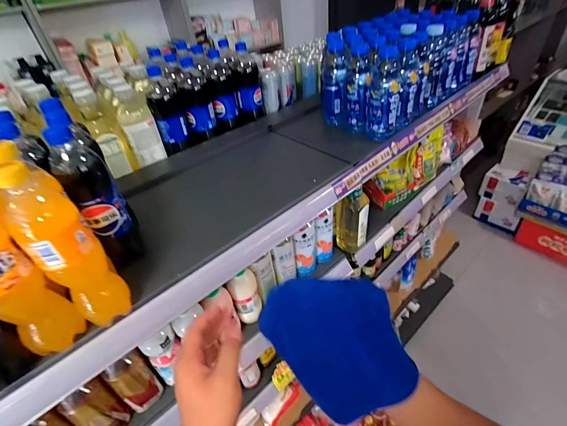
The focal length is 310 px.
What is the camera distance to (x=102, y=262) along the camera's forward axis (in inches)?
15.27

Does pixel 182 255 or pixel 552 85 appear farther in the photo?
pixel 552 85

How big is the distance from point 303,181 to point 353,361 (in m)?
0.439

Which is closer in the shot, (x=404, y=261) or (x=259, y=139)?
(x=259, y=139)

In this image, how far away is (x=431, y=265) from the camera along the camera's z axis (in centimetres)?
146.6

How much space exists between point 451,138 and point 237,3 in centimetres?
180.1

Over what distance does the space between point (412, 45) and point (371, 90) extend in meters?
0.124

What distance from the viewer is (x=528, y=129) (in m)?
1.837

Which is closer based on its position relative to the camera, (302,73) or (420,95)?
(420,95)

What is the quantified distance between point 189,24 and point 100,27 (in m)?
0.467

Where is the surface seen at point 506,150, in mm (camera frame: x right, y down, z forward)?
(1470, -413, 1994)

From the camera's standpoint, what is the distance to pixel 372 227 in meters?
1.008

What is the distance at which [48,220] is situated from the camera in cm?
32.7

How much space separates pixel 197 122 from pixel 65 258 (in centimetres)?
53.4

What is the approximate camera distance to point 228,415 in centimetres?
31.2

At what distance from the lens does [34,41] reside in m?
1.430

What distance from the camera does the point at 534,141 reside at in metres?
1.840

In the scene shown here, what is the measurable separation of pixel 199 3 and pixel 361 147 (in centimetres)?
182.1

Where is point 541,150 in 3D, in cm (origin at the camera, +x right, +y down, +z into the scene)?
(154.0, -37.5, 180.8)

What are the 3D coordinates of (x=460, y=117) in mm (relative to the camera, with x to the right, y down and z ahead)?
(685, -369, 1170)

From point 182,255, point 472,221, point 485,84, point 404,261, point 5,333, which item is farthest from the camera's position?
point 472,221

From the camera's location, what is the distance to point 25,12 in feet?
4.446

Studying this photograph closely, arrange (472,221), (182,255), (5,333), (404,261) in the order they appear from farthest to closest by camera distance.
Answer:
1. (472,221)
2. (404,261)
3. (182,255)
4. (5,333)
